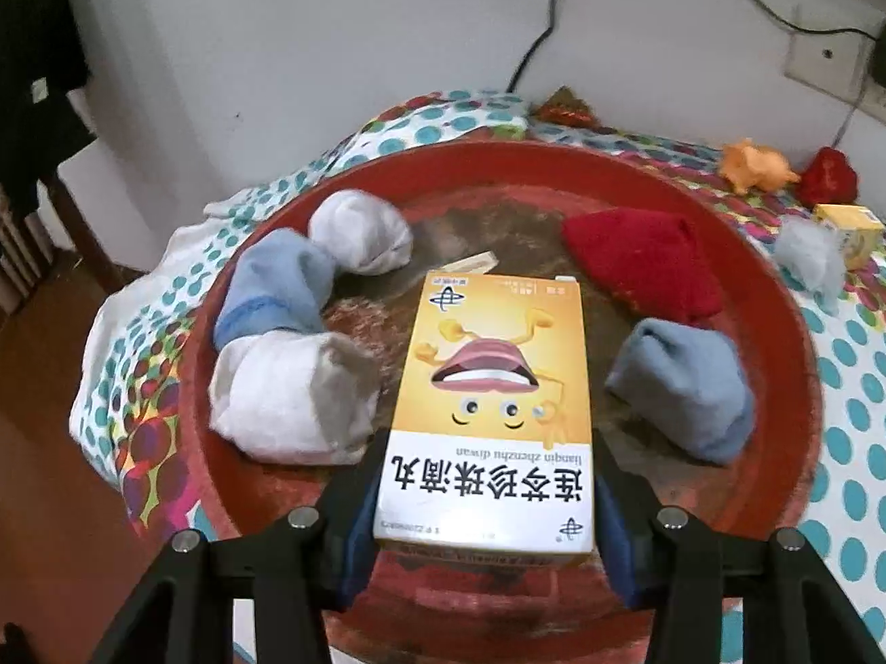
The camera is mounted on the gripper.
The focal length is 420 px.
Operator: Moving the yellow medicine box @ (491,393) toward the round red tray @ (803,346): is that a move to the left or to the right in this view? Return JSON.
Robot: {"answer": "right"}
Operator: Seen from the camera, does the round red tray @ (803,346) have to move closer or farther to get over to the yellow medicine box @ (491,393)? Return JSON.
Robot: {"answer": "closer"}
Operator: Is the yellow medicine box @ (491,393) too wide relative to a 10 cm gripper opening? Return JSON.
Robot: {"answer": false}
